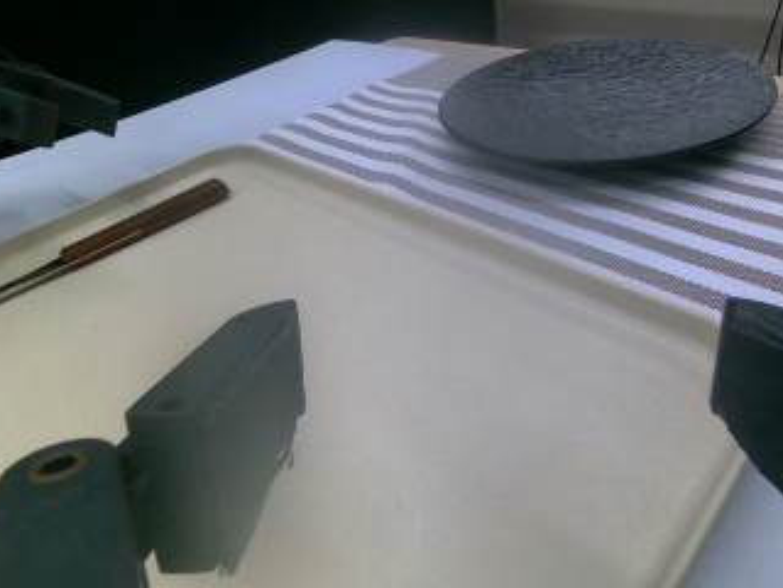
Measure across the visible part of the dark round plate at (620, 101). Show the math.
Actual size ≈ 20.0 cm
Edge pixels: (438, 110), (776, 94)
Size in the image = √((776 - 438)² + (110 - 94)²) = 338 px
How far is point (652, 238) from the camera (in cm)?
24.8
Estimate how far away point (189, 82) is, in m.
0.796
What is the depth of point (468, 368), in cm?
19.7
